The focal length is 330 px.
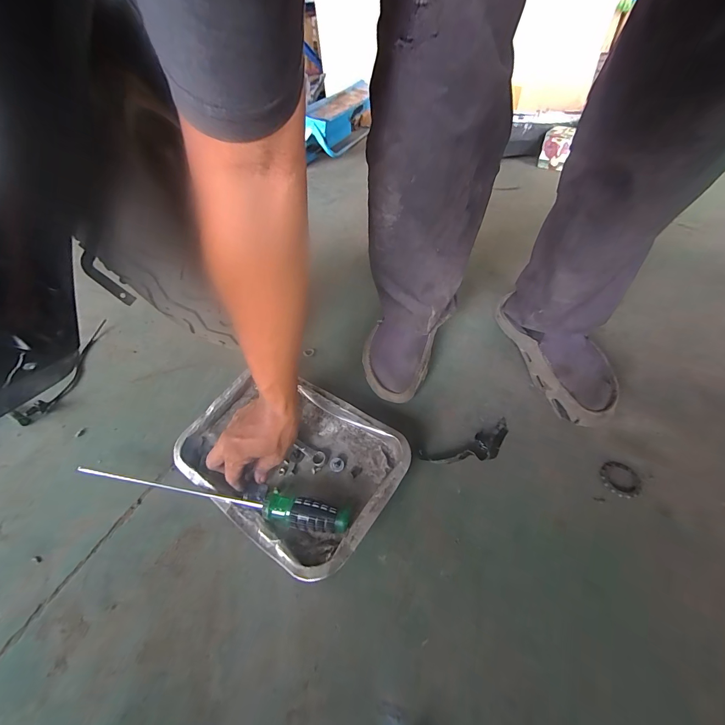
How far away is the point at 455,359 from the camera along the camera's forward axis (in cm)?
58.6

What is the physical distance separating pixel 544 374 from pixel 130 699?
620 millimetres

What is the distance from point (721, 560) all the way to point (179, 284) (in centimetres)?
67.7

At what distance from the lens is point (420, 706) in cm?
30.4

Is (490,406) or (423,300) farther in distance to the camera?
(490,406)

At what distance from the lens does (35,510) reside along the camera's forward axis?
461 millimetres

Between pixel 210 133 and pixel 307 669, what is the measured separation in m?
0.463

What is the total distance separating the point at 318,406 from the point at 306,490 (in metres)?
0.122

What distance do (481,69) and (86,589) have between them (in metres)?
0.640

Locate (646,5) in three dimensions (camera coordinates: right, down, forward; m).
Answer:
(0.247, -0.310, 0.286)

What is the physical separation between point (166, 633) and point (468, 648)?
1.040 ft

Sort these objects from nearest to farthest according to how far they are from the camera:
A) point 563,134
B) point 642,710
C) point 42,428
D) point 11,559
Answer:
1. point 642,710
2. point 11,559
3. point 42,428
4. point 563,134

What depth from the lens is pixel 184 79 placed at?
0.174 m

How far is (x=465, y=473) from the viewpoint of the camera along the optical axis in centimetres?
44.5

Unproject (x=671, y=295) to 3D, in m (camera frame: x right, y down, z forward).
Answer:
(0.595, -0.129, 0.635)

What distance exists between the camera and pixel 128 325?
0.722m

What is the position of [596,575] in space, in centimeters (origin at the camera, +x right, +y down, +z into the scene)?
(25.3, 23.1, 35.6)

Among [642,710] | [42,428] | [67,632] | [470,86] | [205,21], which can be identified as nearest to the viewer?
[205,21]

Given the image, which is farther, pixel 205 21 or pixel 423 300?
pixel 423 300

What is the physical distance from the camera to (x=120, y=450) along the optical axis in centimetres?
51.1

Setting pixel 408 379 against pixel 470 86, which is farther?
pixel 408 379

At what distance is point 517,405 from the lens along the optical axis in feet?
1.671

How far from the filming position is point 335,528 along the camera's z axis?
1.267 ft
